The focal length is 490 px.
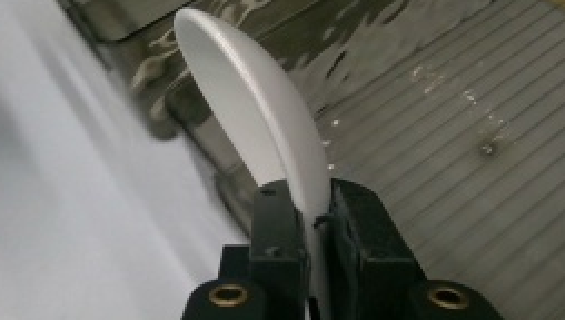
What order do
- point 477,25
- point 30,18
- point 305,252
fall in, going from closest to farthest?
point 305,252 → point 477,25 → point 30,18

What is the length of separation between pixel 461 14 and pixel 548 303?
17.6 centimetres

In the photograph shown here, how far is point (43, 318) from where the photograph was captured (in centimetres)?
22.4

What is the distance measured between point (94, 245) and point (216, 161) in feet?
0.254

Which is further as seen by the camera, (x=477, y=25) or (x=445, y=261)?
(x=477, y=25)

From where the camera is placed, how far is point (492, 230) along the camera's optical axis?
229 millimetres

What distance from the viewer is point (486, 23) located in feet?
0.995

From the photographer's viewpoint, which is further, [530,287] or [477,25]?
[477,25]

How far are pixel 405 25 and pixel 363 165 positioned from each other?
0.084m

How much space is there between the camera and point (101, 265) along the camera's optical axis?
23.7 cm

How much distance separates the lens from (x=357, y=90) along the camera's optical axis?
28.3 cm

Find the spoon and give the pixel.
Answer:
[254,110]

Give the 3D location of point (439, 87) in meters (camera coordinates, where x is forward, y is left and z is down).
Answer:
(0.278, -0.088, -0.040)

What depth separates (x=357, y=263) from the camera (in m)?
0.075

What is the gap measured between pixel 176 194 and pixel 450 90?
0.532ft

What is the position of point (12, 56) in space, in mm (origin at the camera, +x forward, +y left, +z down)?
(331, 188, -72)

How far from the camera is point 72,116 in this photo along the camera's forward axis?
0.295 m

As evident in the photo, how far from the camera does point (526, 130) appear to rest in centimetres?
25.8
